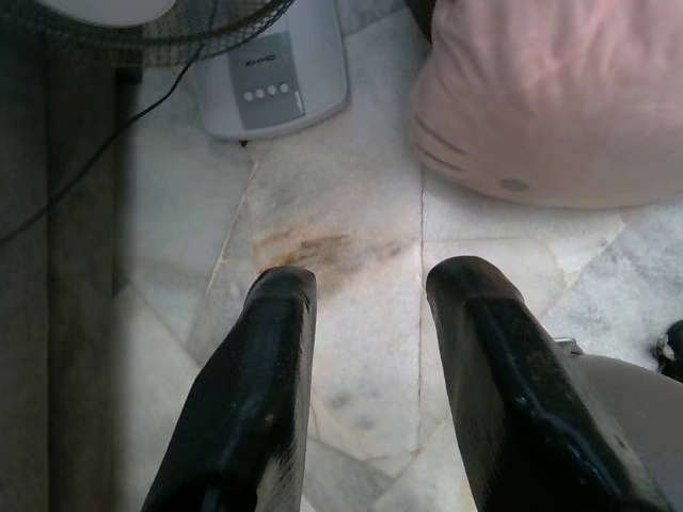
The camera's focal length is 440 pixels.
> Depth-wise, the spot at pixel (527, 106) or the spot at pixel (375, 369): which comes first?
the spot at pixel (527, 106)
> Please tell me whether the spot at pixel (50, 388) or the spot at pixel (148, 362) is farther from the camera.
the spot at pixel (148, 362)
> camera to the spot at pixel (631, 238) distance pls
0.592 meters
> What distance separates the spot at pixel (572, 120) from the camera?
0.366 meters
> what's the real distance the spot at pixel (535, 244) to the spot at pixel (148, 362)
0.643 meters
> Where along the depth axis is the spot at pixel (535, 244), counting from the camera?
0.612 meters
